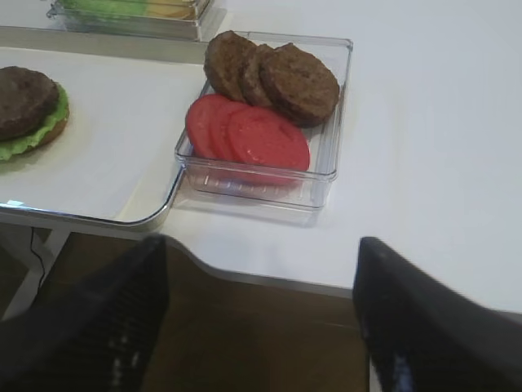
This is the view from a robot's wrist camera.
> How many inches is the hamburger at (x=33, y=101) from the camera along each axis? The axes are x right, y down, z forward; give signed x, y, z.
(-8.6, -3.1, 15.0)
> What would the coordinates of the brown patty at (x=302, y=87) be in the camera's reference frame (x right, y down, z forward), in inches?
(1.5, -3.7, 15.4)
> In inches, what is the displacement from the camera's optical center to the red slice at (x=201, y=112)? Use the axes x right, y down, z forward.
(-2.1, -2.5, 13.7)
